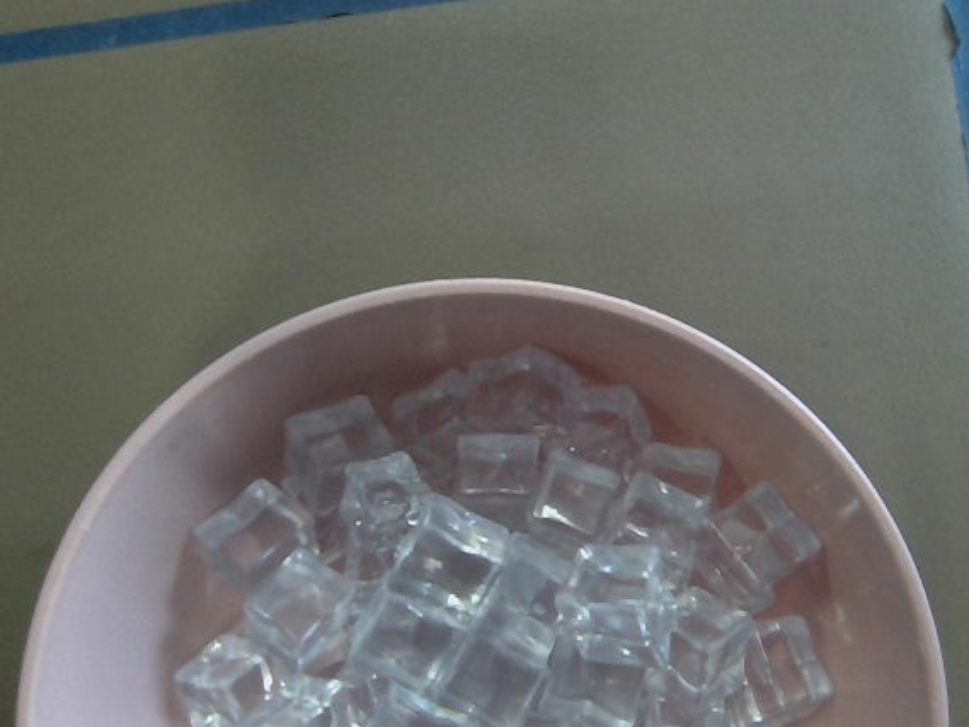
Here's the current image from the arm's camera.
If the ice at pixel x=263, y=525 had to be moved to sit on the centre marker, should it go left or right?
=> right
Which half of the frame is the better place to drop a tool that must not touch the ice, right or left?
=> right
